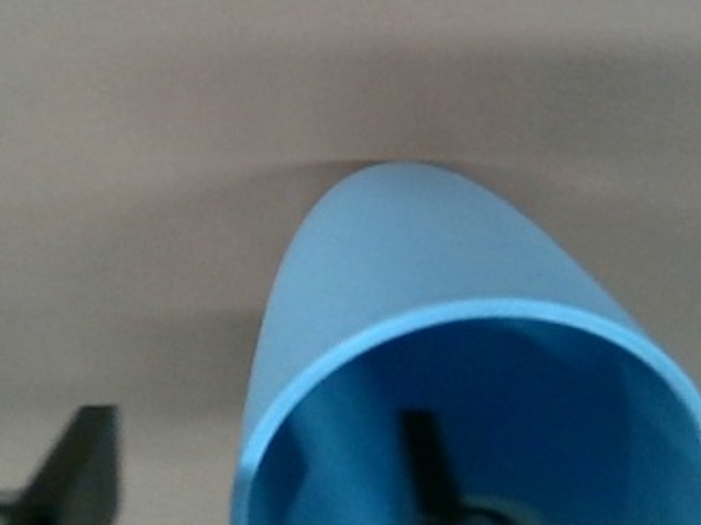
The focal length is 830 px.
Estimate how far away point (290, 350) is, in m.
0.13
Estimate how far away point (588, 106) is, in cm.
21.8
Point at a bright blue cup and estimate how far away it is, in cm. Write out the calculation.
Location: (423, 296)
Edges: (242, 450), (643, 333)
Size in the image = √((643 − 242)² + (450 − 333)²) = 418 px
Actual size ≈ 5.9 cm
Distance from the camera = focal length × actual size ÷ size in the image = 830 × 5.9 ÷ 418 = 11.7 cm
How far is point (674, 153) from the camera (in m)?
0.22
